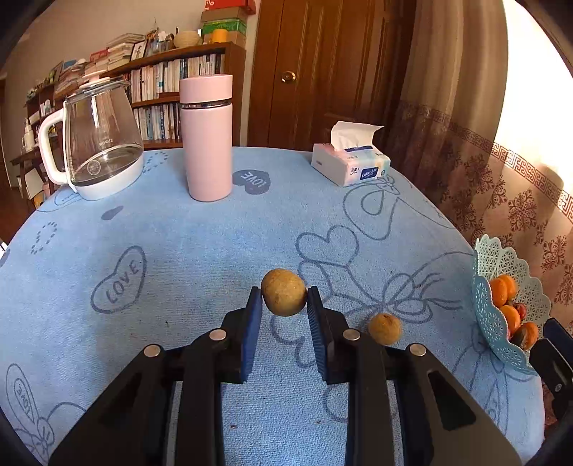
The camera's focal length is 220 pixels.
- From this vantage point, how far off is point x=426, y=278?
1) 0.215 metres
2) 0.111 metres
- 1
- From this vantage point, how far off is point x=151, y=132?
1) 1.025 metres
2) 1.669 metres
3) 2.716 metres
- 1
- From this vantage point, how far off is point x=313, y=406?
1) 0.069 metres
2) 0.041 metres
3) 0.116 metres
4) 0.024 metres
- 3
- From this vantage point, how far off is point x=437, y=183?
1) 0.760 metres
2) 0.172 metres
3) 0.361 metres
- 1
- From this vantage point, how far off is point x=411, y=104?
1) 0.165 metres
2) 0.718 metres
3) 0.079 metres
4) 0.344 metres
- 2
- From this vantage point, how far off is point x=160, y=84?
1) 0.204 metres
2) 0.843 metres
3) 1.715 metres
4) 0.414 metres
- 2
